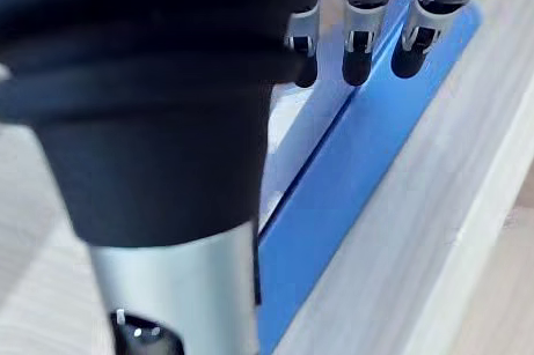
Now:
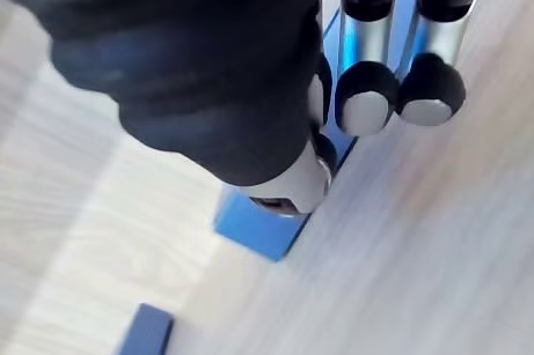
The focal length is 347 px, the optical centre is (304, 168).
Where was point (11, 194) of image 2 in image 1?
out of view
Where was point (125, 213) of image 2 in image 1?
[38, 325]
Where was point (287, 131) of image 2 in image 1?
on the gripper
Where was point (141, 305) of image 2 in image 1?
out of view
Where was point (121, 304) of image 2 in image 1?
out of view
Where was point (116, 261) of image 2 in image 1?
out of view
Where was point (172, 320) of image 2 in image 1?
out of view
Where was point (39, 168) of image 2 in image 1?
out of view
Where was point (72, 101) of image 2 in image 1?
out of view
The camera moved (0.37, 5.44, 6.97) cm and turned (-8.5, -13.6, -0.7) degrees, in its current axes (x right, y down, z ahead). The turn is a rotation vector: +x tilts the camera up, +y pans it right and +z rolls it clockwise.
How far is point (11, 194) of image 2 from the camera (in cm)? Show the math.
Same point in image 1: out of view, so can't triangulate
Estimated depth ≈ 34.0 cm
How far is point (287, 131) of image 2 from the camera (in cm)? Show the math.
Same point in image 1: it moves with the camera, so can't triangulate
Estimated depth ≈ 7.2 cm
